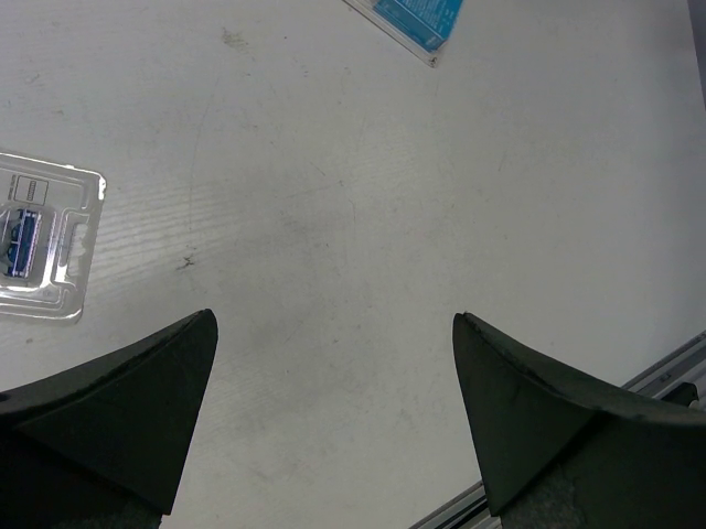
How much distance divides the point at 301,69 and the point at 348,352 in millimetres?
233

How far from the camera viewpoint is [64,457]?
2.79 inches

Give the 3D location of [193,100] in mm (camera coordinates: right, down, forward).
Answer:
(-114, -122, 311)

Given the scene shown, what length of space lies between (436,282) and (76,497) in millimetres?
352

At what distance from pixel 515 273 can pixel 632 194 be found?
216mm

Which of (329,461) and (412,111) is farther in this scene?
(412,111)

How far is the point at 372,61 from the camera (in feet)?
1.220

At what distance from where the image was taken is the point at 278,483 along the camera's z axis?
1.113 ft

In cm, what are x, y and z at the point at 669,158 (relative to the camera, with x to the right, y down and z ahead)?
(41.2, -14.4, 55.5)

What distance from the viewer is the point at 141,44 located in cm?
29.7

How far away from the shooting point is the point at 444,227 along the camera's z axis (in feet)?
1.328

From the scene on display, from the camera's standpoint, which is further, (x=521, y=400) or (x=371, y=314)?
(x=371, y=314)

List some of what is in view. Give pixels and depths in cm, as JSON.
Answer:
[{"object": "table", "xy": [333, 316], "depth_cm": 35.8}, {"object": "blister pack", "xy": [39, 237], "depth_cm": 27.0}]

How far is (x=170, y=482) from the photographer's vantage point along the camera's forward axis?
111 mm

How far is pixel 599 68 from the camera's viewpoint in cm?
49.7

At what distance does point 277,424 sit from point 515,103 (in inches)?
15.12

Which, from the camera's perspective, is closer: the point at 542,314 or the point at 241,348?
the point at 241,348

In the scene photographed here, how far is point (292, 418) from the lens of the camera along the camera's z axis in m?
0.344
